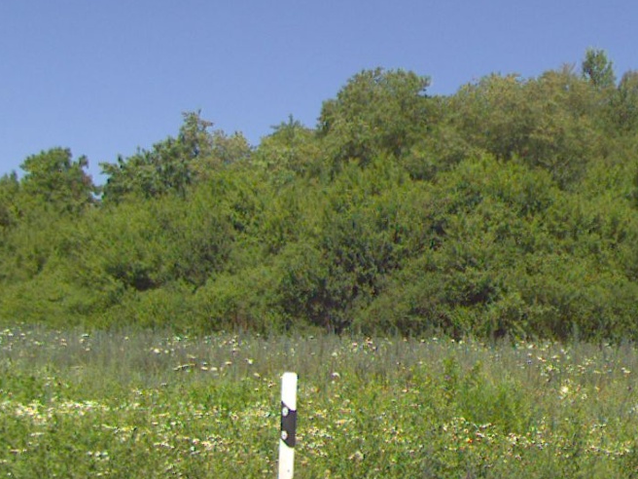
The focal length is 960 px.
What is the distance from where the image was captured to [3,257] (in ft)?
206

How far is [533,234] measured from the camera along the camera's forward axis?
45651mm

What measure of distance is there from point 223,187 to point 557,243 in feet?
72.8

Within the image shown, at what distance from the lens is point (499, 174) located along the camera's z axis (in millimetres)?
48165

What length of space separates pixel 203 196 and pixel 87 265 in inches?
321

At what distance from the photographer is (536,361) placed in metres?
19.5

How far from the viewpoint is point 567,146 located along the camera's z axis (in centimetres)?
6877

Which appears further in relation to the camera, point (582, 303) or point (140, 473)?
point (582, 303)

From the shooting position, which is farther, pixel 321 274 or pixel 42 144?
pixel 42 144

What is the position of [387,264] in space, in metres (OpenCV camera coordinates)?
(3.38, 1.20, 47.07)

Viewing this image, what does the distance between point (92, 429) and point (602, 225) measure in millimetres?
40678

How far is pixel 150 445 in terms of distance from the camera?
7279mm

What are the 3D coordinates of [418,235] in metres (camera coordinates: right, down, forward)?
(4.97, -0.20, 47.43)

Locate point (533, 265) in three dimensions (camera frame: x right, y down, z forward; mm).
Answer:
(9796, 1126, 43357)

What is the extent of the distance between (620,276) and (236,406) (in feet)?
118

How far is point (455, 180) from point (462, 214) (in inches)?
104

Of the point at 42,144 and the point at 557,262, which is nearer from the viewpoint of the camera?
the point at 557,262

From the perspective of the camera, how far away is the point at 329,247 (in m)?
47.9

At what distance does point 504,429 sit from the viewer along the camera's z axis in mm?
8837

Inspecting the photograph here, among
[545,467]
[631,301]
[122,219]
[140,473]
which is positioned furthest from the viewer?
[122,219]

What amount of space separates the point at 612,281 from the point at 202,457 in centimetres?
3743

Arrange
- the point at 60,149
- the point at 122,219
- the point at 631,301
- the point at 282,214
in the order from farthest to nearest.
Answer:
1. the point at 60,149
2. the point at 122,219
3. the point at 282,214
4. the point at 631,301

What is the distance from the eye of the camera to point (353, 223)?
4739 cm
